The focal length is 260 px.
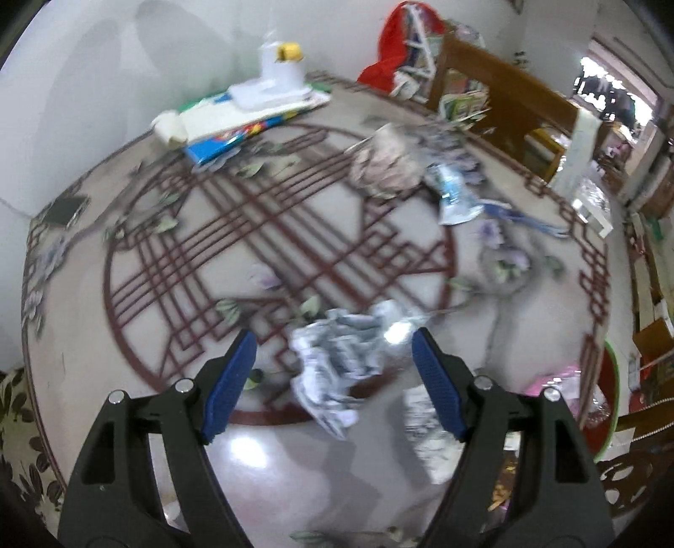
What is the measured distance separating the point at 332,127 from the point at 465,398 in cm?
43.3

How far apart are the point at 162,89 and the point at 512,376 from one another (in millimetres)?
771

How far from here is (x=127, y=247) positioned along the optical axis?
243mm

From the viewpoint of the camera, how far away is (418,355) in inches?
4.22

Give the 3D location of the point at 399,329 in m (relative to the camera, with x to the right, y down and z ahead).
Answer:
(0.055, 0.055, 0.212)

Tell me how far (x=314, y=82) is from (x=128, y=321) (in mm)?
651

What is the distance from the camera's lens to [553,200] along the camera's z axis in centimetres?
34.5

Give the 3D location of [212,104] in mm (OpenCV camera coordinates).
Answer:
(-250, -328, 414)

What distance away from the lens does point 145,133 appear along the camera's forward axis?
1.357 ft

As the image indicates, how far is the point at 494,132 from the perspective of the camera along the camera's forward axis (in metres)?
0.442

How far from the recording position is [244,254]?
0.245 m

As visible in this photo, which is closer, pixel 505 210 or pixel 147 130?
pixel 505 210

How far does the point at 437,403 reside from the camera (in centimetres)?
8.0

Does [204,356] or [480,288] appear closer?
[204,356]

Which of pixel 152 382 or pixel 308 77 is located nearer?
pixel 152 382

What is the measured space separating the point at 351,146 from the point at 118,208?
36.9 cm

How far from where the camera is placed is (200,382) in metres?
0.076
